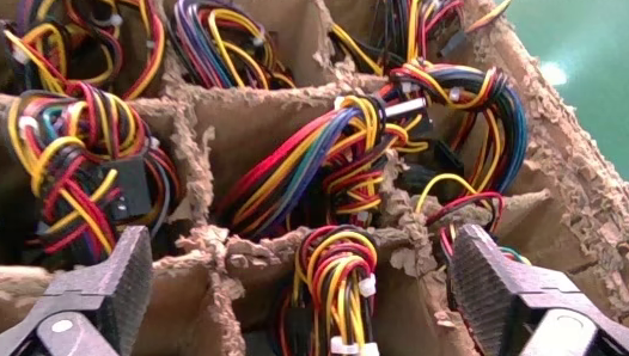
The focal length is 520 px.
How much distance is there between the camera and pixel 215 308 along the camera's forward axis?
0.635 feet

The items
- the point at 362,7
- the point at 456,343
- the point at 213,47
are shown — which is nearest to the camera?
the point at 456,343

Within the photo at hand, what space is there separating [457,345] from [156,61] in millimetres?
183

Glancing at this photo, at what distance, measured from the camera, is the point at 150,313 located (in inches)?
8.24

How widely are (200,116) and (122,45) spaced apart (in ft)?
0.233

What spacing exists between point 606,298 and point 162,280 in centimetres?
20.7

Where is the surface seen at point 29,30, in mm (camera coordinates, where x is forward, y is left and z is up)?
(208, 117, 61)

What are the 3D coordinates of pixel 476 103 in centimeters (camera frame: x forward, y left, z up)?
(26.2, -7.7, 3.5)

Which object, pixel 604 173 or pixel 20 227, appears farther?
pixel 604 173

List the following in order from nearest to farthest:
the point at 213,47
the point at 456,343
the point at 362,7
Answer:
the point at 456,343, the point at 213,47, the point at 362,7

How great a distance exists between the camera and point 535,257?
0.954ft

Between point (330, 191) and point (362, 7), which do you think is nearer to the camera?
point (330, 191)

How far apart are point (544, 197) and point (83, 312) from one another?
242 mm

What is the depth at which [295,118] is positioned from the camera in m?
0.268

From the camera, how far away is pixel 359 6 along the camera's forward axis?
327mm

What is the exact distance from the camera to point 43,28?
0.676 ft

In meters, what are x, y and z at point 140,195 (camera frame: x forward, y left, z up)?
(0.200, 0.069, -0.007)

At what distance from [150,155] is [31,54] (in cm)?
6.2

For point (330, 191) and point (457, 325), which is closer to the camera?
point (457, 325)

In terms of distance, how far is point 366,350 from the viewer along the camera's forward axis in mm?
155

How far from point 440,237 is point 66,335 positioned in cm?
17.8

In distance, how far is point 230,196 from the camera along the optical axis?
0.804 feet

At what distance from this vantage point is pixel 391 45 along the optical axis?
303 mm
